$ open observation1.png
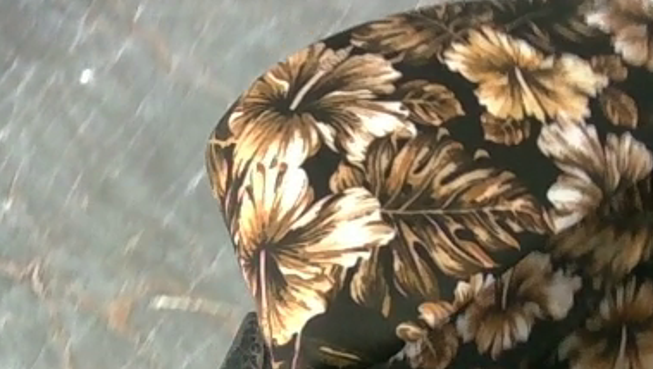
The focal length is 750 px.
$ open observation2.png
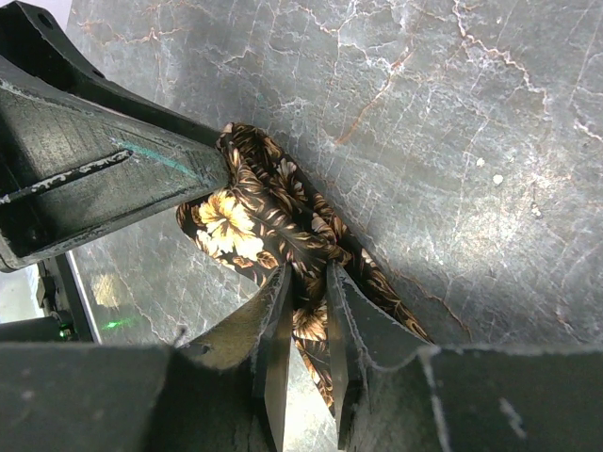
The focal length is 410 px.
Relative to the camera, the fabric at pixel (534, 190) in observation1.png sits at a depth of 111 mm.
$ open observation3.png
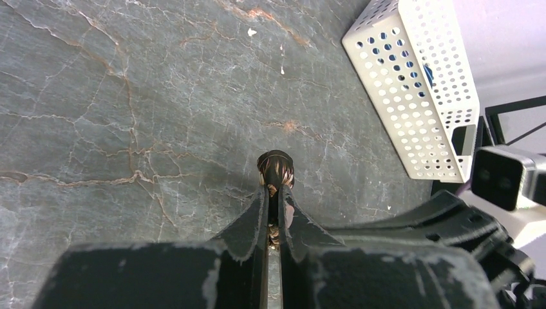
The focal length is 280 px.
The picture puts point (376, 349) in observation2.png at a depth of 73 mm.
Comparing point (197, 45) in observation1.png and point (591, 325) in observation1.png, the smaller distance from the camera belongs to point (591, 325) in observation1.png.
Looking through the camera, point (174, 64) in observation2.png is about 243 mm away.
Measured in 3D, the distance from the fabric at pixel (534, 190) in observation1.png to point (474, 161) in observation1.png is 10 mm.
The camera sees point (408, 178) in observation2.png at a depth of 136 mm.
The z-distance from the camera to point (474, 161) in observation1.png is 112 mm.
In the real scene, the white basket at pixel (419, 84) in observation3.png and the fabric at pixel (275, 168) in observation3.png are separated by 283 mm, point to point.
